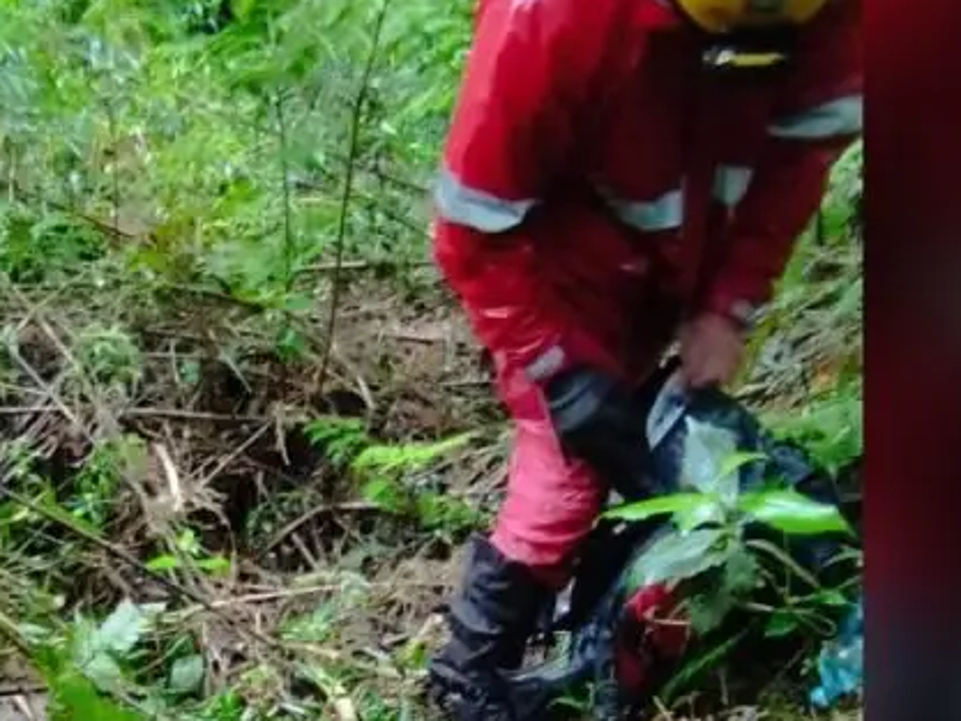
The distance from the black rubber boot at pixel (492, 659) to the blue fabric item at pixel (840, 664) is 0.4 metres.
